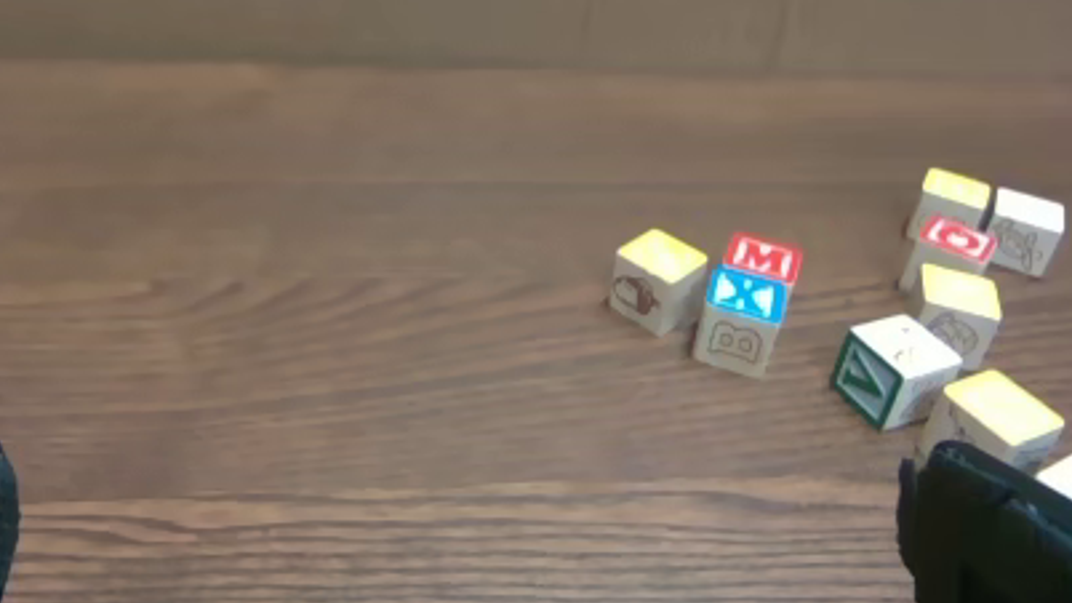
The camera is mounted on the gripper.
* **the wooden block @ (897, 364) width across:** 1.6 in
